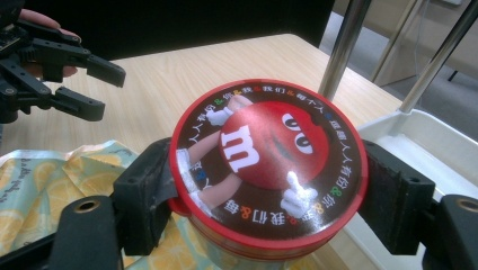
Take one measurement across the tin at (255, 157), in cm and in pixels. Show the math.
Real span ≈ 6.3 cm
Edge pixels: (205, 94), (323, 244)
Span in the image = √((323 − 205)² + (244 − 94)²) = 191 px
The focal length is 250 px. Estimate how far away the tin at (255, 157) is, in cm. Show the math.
Distance from the camera = focal length × real span / span in the image = 250 × 6.3 / 191 = 8.2 cm
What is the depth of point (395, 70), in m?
1.751
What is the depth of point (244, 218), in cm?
6.7
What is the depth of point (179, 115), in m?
0.369
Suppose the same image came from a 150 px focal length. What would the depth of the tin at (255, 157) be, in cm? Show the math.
Distance from the camera = focal length × real span / span in the image = 150 × 6.3 / 191 = 4.9 cm
